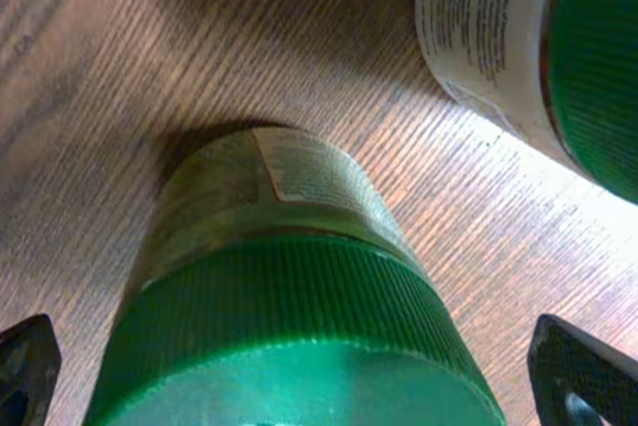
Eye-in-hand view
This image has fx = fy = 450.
The arm brings its fingertips to the green-lidded jar located at (281,314) by translating the gripper 0.2cm to the left, 3.2cm up and 2.8cm back.
